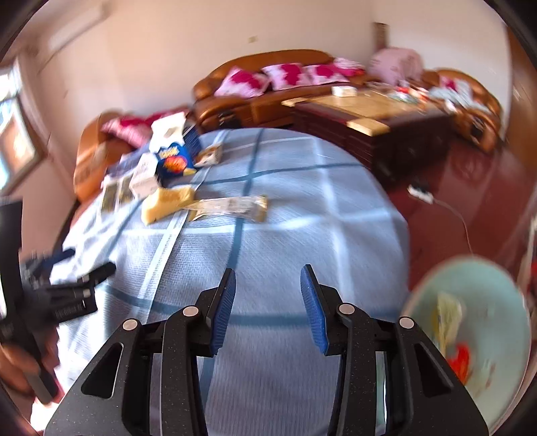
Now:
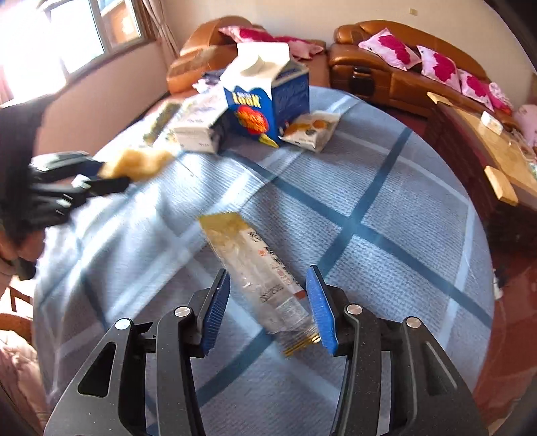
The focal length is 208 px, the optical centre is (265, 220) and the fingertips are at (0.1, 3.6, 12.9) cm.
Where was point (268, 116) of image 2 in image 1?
[185, 155]
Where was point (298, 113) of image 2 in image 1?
[198, 150]
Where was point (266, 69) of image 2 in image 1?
[174, 131]
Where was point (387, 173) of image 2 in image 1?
[259, 151]
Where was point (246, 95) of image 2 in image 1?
[167, 150]
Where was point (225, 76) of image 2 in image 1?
[152, 144]
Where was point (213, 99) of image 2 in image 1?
[145, 163]
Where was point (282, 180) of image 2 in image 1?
[207, 181]
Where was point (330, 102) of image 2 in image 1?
[212, 139]
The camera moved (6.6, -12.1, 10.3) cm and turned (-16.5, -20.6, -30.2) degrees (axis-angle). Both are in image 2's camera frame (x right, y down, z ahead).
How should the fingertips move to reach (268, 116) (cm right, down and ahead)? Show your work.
In image 1: (185, 155)
Lens distortion: too large to triangulate
Depth by eye ≈ 18.9 cm
Right of the camera ≈ 0.3 cm
Down from the camera ≈ -10.4 cm
From the fingertips = (right, down, depth) - fingertips = (0.3, -10.4, 18.9) - (0.1, 3.6, 12.9) = (0.2, -14.0, 6.0) cm
Between the fingers? no
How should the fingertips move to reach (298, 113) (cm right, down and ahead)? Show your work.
In image 1: (198, 150)
Lens distortion: significant, but it mostly cancels in the depth
Without the rotation = (198, 150) rotated by (16.5, 20.6, 30.2) degrees = (335, 69)
Parallax in y = 69 - 113 = -44 px
Pixels from centre = 69 - 220 = -151 px
Depth = (focal length * move down - pixels from centre * move ahead) / parallax = (208 * (-12.1) - (-151) * 10.3) / (-44) = (-2516.8 - (-1555.3)) / (-44) = -961.5 / (-44) = 21.9 cm
Right of the camera ≈ 3.8 cm
Down from the camera ≈ -12.6 cm
From the fingertips = (right, down, depth) - fingertips = (3.8, -12.6, 21.9) - (0.1, 3.6, 12.9) = (3.7, -16.2, 9.0) cm
Between the fingers? no
